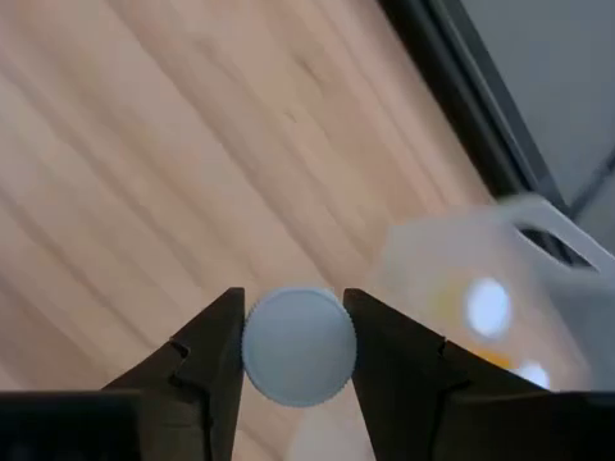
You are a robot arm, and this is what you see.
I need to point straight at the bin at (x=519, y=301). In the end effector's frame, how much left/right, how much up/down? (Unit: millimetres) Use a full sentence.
The gripper should go 178 millimetres to the right and 96 millimetres down.

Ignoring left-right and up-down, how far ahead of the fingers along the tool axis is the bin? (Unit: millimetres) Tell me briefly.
168 millimetres in the pointing direction.

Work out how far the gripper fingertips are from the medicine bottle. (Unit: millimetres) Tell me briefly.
About 19 millimetres.

